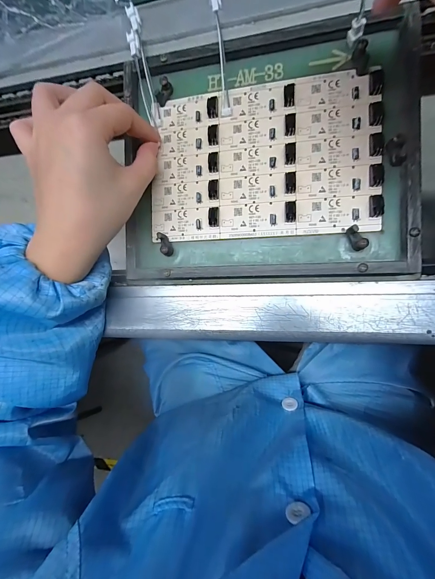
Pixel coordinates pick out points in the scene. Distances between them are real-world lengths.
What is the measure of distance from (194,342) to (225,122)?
0.385m

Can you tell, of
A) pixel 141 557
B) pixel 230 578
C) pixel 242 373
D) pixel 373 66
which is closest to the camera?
pixel 230 578

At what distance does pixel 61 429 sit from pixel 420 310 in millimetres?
412

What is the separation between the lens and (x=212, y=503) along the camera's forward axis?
214 mm

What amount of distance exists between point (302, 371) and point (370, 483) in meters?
0.182

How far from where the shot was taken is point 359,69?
0.697 feet

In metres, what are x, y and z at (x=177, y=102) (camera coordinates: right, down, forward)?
(-0.037, -0.172, 0.243)

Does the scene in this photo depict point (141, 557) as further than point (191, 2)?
No

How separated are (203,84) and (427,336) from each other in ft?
0.914

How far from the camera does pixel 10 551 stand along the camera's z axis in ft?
0.551

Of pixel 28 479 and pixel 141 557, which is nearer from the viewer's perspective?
pixel 141 557

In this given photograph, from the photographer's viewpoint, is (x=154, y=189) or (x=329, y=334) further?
(x=154, y=189)

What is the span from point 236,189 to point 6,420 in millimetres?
277

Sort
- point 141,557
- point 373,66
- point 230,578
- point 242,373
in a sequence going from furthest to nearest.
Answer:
point 242,373 > point 373,66 > point 141,557 > point 230,578

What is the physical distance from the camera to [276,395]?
0.352 m

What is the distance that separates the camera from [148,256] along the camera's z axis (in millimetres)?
245

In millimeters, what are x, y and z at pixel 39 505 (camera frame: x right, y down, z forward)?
(-139, 169, 197)

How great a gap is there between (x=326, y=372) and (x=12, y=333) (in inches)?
15.21

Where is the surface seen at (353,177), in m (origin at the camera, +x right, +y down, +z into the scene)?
(0.110, -0.090, 0.215)

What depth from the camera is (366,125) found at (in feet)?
0.699

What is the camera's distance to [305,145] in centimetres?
22.1

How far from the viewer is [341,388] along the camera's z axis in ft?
1.274

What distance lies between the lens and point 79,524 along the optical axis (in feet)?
0.614
